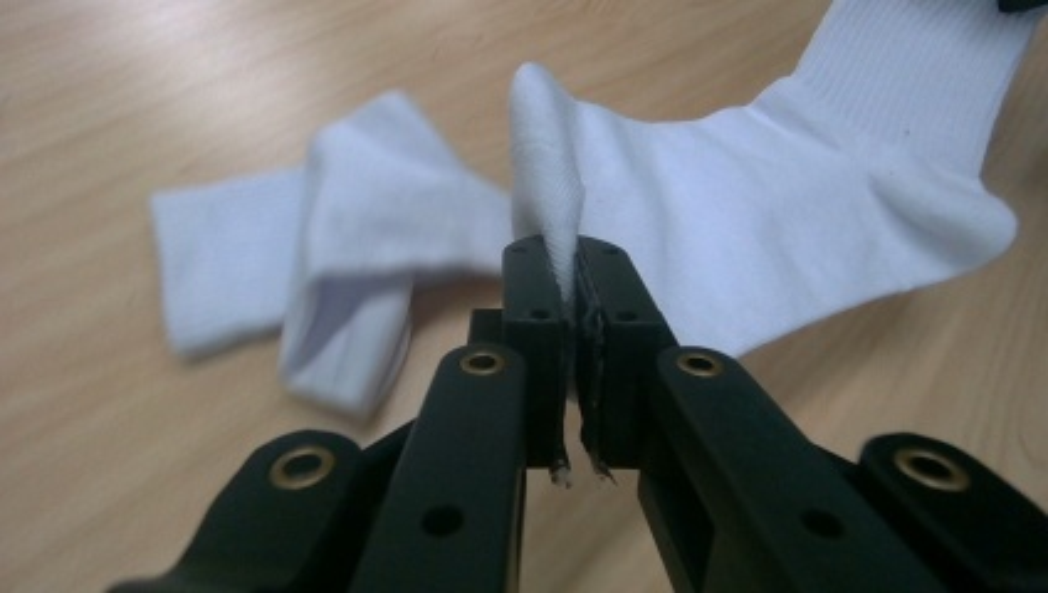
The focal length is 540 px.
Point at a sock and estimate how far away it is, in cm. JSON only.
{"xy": [300, 250], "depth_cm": 16.9}
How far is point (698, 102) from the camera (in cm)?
25.6
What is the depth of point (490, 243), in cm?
18.5
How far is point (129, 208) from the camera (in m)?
0.203
